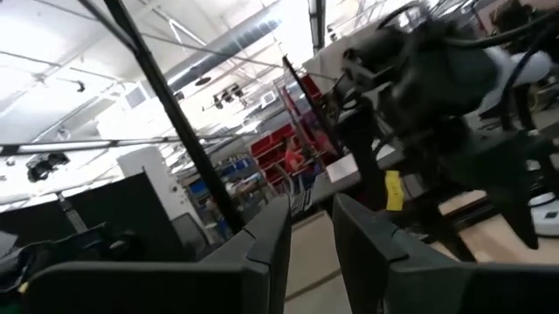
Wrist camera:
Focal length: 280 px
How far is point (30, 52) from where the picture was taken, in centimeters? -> 257.7
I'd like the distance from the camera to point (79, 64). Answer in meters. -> 3.034
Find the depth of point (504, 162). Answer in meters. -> 0.254
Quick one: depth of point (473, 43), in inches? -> 9.4
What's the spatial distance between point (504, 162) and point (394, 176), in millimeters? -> 96
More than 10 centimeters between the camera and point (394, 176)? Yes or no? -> yes
